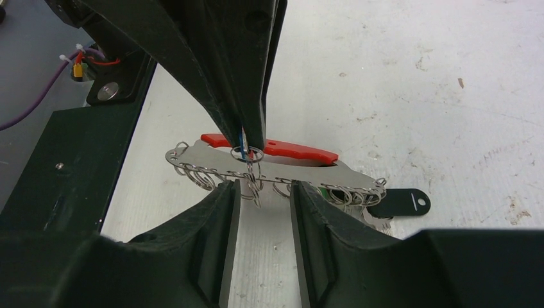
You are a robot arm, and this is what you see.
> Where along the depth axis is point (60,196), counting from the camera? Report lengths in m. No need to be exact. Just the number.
0.30
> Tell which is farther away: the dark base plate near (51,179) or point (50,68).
point (50,68)
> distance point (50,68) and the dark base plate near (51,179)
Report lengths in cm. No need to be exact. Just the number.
22
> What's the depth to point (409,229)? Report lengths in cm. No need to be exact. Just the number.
21
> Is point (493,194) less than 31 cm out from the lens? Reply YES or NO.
YES.
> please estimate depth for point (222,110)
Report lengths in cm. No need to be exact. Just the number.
12
